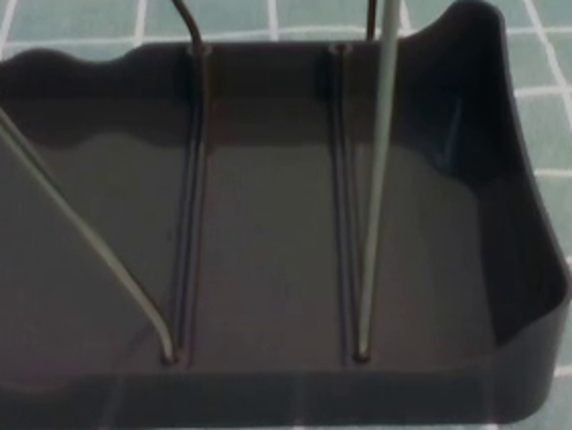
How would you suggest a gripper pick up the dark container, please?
Pinch one of its side walls.
What distance separates the spot at 303,31 from the spot at 102,282? (in m)
0.160
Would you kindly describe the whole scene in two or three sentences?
A dark plastic container with a curved, wavy rim fills most of the view, and there is nothing loose inside it. Thin metal wires rise from it, and raised ridges run across its floor. Around it is a green surface marked with pale lines in a grid.
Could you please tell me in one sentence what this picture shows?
The picture shows a dark, shallow plastic tray with wavy edges and metal wires fitted to it, resting on a green surface with white grid lines.
